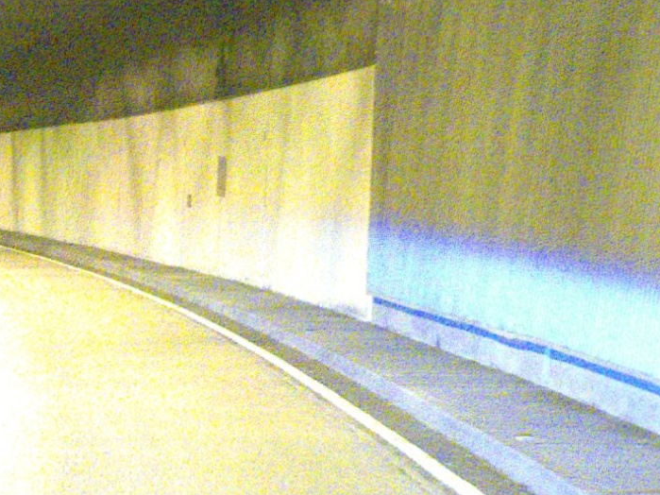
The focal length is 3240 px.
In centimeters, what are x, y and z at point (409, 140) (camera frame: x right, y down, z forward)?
(78, -105, 3197)

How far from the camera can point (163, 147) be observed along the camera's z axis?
60317mm

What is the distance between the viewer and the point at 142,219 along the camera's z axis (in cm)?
6296

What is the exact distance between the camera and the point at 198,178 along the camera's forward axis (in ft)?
179

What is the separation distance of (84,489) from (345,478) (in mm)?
1574

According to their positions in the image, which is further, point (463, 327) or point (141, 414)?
point (463, 327)

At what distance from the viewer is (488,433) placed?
768 inches

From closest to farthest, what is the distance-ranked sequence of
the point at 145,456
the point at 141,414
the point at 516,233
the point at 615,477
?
the point at 615,477, the point at 145,456, the point at 141,414, the point at 516,233

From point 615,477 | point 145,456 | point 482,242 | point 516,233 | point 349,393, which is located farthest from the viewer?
point 482,242

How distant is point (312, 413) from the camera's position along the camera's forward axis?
70.4 ft

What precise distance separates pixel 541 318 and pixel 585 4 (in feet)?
8.55

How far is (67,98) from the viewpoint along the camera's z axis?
79.1 meters

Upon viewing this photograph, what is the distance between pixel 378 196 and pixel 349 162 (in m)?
2.44

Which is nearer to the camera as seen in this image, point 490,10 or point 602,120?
point 602,120

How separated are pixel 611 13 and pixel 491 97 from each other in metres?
5.35

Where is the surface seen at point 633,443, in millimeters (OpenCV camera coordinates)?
(1659, 1067, 17787)

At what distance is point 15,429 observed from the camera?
2002cm

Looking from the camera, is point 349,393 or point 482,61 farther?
point 482,61

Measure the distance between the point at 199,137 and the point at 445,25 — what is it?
83.0 ft

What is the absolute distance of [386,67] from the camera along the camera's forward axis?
112 feet

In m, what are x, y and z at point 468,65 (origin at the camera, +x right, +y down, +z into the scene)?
(1.20, -1.57, 28.07)

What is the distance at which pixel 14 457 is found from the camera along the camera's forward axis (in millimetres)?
17880

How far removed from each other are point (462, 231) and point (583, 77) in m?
5.78
